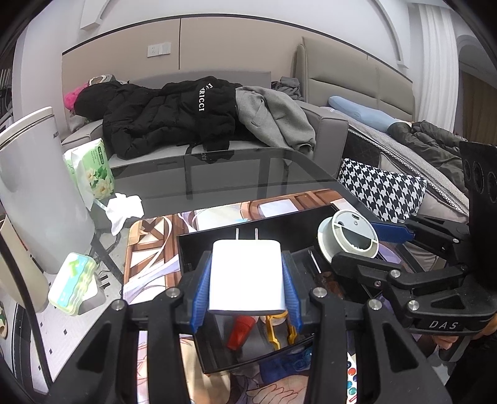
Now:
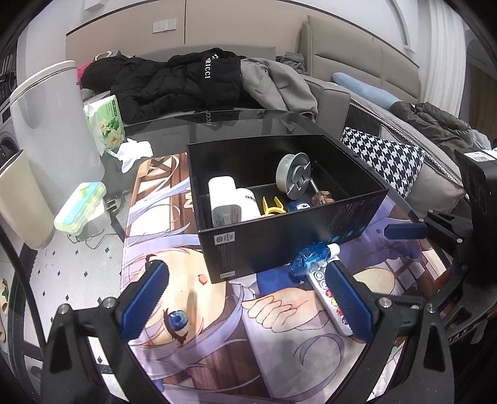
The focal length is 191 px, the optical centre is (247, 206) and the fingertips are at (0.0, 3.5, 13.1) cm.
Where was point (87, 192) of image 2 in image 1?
[77, 269]
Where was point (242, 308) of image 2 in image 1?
[247, 396]
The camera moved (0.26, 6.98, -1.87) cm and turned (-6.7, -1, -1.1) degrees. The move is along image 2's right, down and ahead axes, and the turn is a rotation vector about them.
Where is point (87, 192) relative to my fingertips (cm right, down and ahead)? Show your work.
In image 1: (77, 269)
Lens distortion: too large to triangulate
Depth: about 17.8 cm
Right of the camera: about -20.3 cm
Down from the camera: about -1.7 cm
From the fingertips = (right, down, depth) - fingertips = (-20.3, -1.7, 17.8) - (0.0, 3.5, 13.1) = (-20.3, -5.2, 4.7) cm
Between the fingers? no
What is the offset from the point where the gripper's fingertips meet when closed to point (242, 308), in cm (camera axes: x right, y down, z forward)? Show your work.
In image 1: (247, 396)
Lens distortion: too large to triangulate
Depth: about 14.2 cm
Right of the camera: about -0.4 cm
Down from the camera: about 8.4 cm
From the fingertips = (right, down, depth) - fingertips = (-0.4, 8.4, 14.2) - (0.0, 3.5, 13.1) = (-0.4, 4.9, 1.1) cm
Between the fingers? no
